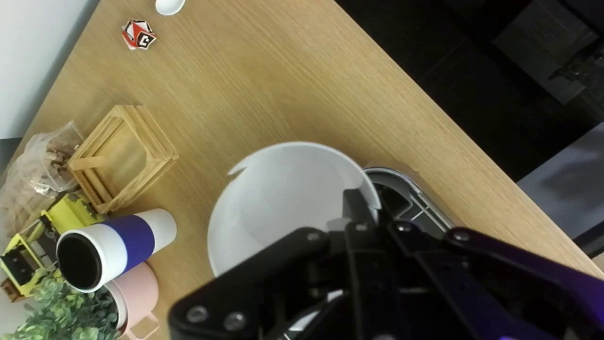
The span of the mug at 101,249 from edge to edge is 8 centimetres.
